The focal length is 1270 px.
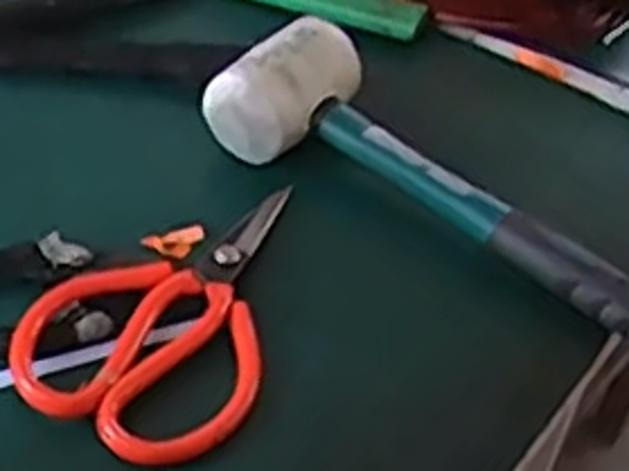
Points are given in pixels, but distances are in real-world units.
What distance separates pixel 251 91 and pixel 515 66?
16.2 cm

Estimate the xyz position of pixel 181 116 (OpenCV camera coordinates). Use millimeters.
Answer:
(-66, -58, 624)

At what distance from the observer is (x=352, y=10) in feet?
2.283

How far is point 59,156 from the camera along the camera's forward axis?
64.0cm

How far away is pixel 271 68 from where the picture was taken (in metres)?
0.582

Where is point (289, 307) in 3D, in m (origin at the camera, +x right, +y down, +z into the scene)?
(-0.011, 0.030, 0.527)

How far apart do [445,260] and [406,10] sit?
0.167 m

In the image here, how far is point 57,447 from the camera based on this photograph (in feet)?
1.542

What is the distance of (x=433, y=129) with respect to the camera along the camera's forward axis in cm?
69.2

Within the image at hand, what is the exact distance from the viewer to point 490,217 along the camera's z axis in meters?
0.568

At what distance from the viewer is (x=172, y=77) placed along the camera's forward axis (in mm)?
639

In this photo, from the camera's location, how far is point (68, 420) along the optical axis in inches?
18.58

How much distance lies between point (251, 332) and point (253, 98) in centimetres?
11.6

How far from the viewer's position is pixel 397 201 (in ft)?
1.901

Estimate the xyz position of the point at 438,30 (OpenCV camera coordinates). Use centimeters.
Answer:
(6.3, -10.7, 68.8)
